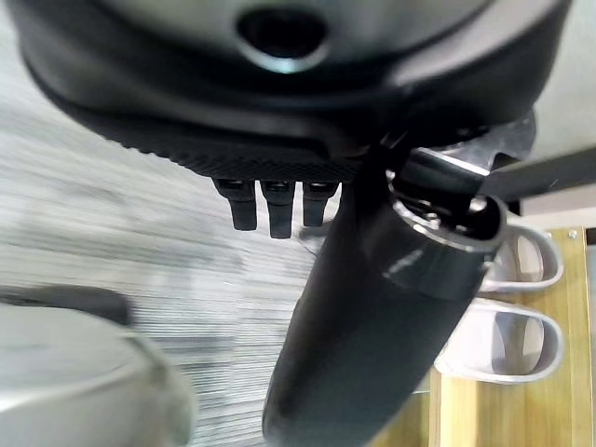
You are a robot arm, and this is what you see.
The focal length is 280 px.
**Along the viewing direction, how far away is pixel (317, 333)?**
2.5 inches or so.

**What's the distance from my viewpoint to pixel (533, 372)?**
12.7 inches, roughly.

**distance camera pixel (330, 283)**
The depth is 2.4 inches.

**Looking at this photo, what's the depth of pixel (291, 74)?**
The depth is 1.8 inches.

**Check which of pixel (147, 156) and pixel (331, 304) is farther from the camera.**
Pixel (147, 156) is the farther one.

**Give me the range from the camera to pixel (327, 329).**
Somewhere near 2.5 inches.

